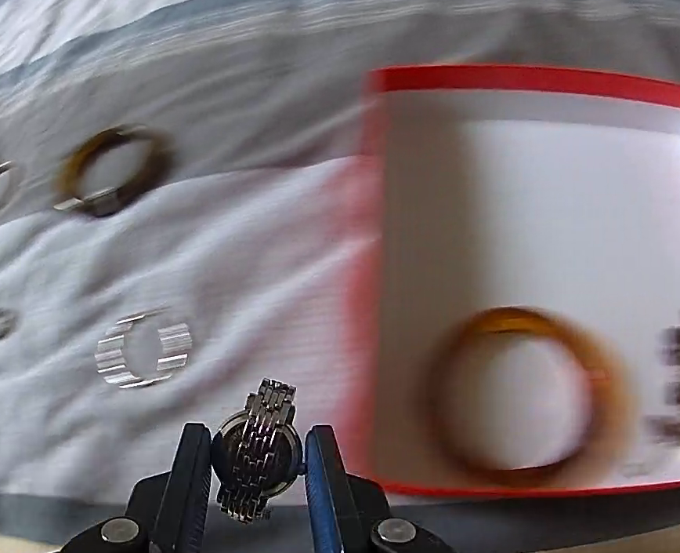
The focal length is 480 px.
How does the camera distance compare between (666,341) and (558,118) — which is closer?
(666,341)

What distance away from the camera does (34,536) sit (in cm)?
16.6

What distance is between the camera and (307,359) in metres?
0.206

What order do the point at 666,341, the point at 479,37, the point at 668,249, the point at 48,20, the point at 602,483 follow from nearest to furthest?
the point at 602,483
the point at 666,341
the point at 668,249
the point at 479,37
the point at 48,20

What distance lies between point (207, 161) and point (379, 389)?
0.559ft

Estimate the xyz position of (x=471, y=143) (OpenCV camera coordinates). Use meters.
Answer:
(0.075, -0.074, 0.257)

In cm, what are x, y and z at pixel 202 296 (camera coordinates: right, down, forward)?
(-6.7, 1.0, 22.9)

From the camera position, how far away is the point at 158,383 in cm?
20.6

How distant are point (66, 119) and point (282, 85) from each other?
18.0cm

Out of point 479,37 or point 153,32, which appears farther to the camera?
point 153,32

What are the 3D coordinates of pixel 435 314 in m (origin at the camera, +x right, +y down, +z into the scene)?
(0.043, 0.016, 0.211)

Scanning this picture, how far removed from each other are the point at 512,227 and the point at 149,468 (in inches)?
8.00

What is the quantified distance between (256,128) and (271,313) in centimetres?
12.9

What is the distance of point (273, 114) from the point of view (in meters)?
0.292

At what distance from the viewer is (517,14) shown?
1.063 ft

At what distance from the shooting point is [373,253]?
0.198m

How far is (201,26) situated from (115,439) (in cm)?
35.1

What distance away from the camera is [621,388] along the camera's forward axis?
182 mm

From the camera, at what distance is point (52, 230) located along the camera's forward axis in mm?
266

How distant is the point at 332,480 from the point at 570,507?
0.423 ft

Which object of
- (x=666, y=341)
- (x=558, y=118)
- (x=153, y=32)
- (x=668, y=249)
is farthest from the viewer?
(x=153, y=32)

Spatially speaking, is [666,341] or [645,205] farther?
[645,205]

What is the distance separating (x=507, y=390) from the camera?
0.191 metres
